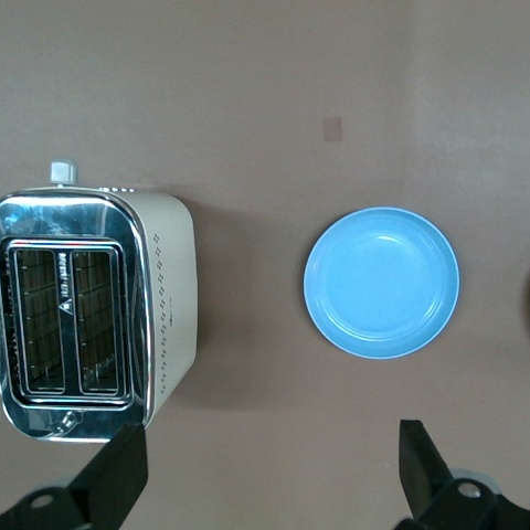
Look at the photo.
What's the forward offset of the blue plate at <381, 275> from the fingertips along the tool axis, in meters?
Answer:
Around 0.401 m to go.
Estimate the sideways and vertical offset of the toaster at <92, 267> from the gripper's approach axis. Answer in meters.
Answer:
Move 0.194 m to the left and 0.042 m up.
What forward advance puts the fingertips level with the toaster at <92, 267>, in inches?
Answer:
Approx. 9.9 in.
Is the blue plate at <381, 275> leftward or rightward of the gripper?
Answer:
Right!
